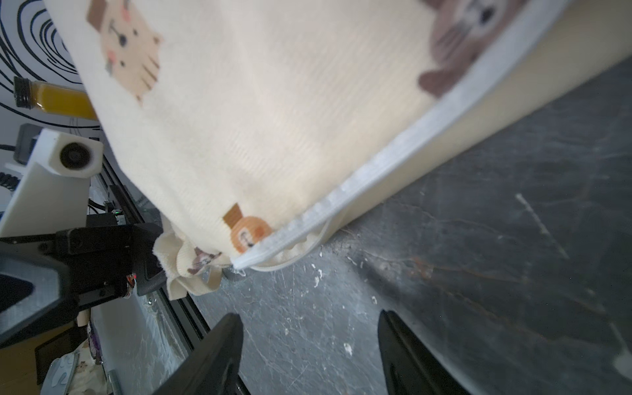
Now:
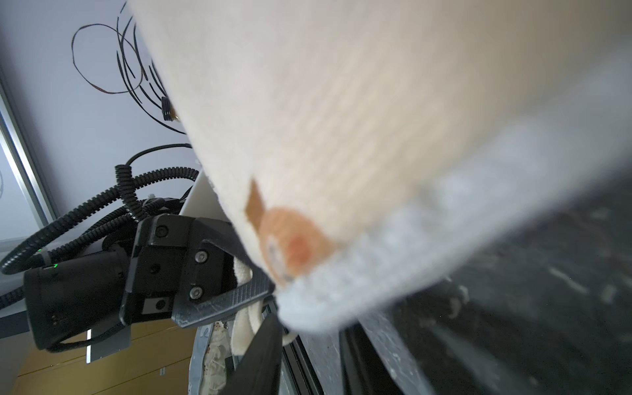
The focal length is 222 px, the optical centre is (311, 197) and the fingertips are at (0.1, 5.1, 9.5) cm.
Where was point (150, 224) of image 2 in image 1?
[65, 238]
